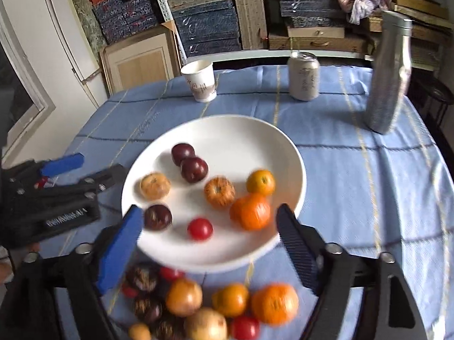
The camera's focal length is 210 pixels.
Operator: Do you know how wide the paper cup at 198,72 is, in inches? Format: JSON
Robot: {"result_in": 2.3}
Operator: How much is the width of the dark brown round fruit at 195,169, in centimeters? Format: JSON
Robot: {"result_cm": 3.8}
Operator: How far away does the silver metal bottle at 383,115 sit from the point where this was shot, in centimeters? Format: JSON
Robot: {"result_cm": 26.0}
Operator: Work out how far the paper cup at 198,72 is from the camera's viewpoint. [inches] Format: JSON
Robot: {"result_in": 16.2}
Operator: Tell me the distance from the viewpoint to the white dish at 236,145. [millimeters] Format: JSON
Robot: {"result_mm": 336}
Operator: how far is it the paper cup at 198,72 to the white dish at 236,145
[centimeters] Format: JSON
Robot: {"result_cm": 18.5}
